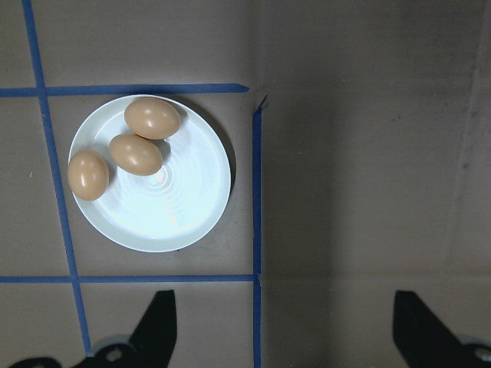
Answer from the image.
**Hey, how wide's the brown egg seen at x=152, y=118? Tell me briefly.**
Looks like 5.7 cm.

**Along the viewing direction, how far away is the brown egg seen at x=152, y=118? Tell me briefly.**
Approximately 36.5 cm.

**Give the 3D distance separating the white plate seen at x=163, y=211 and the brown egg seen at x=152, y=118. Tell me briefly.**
Roughly 12.0 cm in a straight line.

